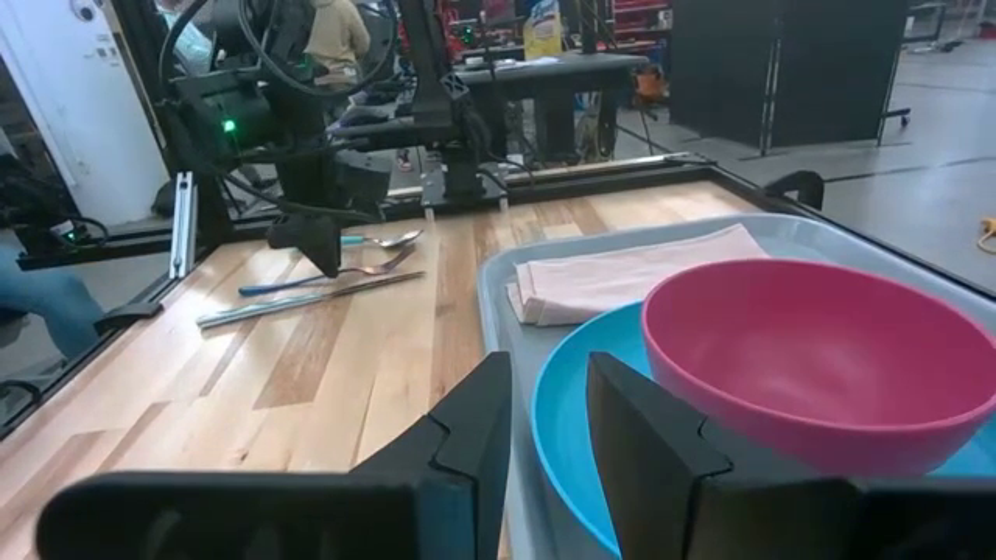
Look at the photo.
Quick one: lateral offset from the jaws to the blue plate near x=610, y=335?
68 mm to the right
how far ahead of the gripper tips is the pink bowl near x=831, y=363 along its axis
About 161 mm
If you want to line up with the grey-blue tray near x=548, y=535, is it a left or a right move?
Right
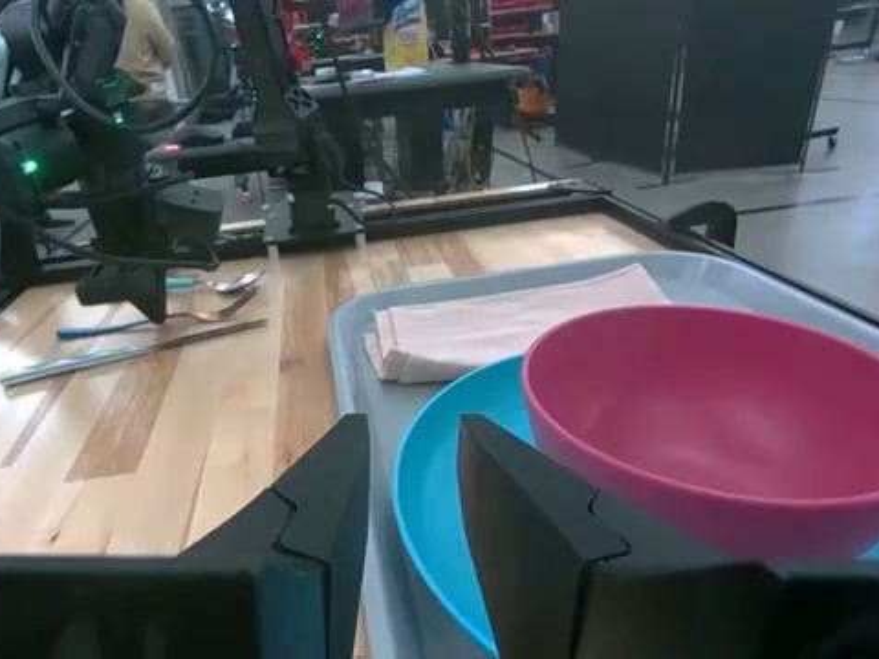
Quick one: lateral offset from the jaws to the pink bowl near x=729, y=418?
178 mm to the right
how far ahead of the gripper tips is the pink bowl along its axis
About 168 mm
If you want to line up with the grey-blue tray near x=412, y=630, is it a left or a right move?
Right
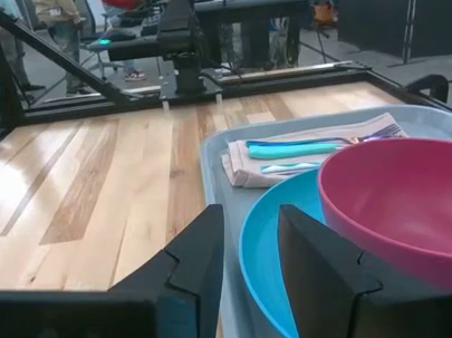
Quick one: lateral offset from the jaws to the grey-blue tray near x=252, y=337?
14 mm to the right
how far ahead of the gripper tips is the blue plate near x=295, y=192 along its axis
About 229 mm
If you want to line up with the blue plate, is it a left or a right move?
Right
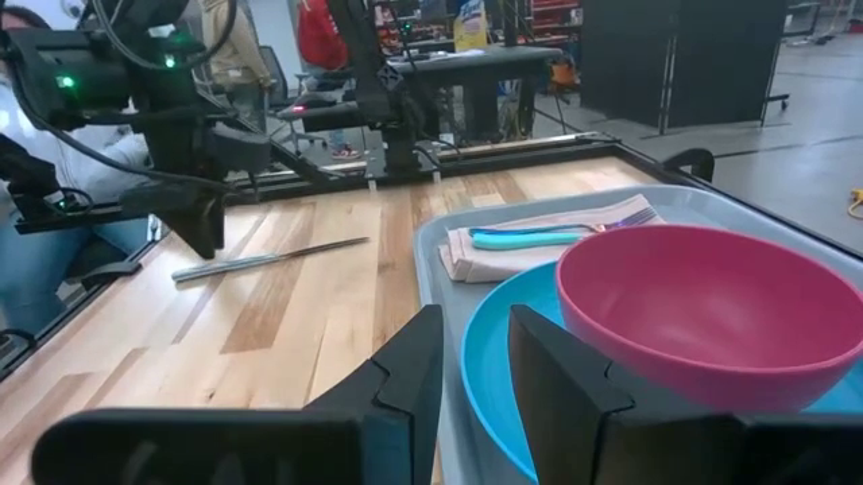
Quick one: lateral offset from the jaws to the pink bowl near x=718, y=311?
182 mm to the right
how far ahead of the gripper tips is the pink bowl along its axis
About 164 mm
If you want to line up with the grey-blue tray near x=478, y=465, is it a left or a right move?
Right
